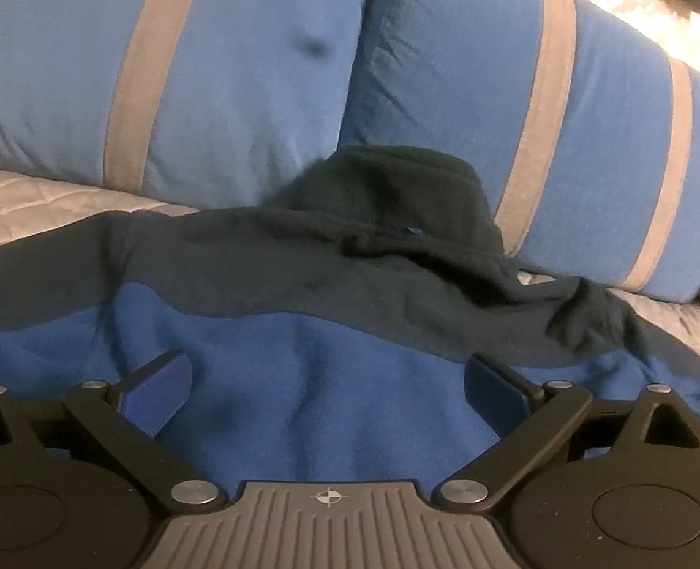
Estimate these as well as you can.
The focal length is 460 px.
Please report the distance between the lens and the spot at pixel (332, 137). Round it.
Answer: 0.41 m
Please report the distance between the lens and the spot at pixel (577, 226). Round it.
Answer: 0.47 m
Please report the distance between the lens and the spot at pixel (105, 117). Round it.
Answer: 0.34 m
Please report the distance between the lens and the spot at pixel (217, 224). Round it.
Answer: 0.33 m
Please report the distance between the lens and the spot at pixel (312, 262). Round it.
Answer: 0.34 m
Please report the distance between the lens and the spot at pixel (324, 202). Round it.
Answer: 0.37 m
